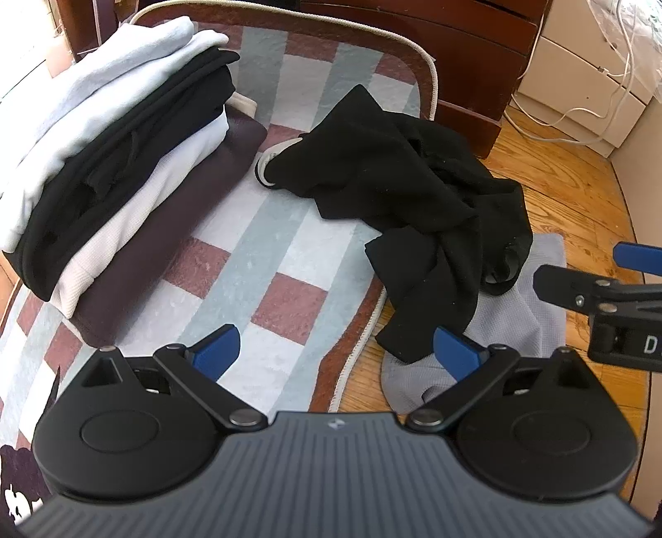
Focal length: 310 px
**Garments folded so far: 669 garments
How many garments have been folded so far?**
A total of 669 garments have been folded so far.

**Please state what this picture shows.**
The picture shows a stack of folded garments and a crumpled black garment on a checked mat, with a robotic gripper in the foreground.

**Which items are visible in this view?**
Folded garments, a crumpled black garment, a grey cloth, a checked mat, wooden furniture, white cables and gripper parts are visible.

**How far off is the checked rug near x=257, y=257 from whoever took this picture?**
about 375 mm

**Tell me the distance between the camera and the grey cloth near x=517, y=323.**
about 347 mm

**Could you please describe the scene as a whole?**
The scene is an indoor area with a wooden floor partly covered by a patterned mat, on which a neat pile of folded clothing rests. A crumpled black garment lies beside the pile, partly over a grey cloth. Dark wooden furniture and white cables appear in the background, while black gripper parts with blue pads occupy the foreground.

**Is the surface at x=244, y=186 nearer the camera than the crumpled black garment near x=397, y=185, or is it the reverse?**
the crumpled black garment near x=397, y=185

